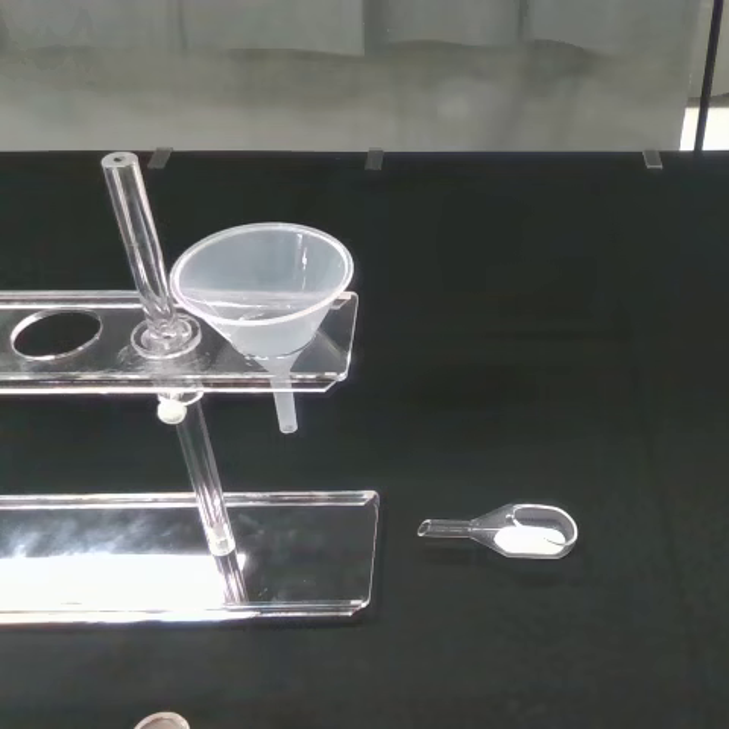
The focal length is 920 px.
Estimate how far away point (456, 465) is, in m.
0.675
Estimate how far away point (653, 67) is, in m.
1.358
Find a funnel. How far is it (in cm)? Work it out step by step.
Position in the image: (261, 281)
Endpoints: (233, 346), (348, 254)
Apparent span = sqrt((348 - 233)**2 + (346 - 254)**2) = 147 px
True span ~ 7.6 cm
Depth = focal length * true span / apparent span = 920 * 7.6 / 147 = 47.6 cm
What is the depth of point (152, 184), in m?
0.974
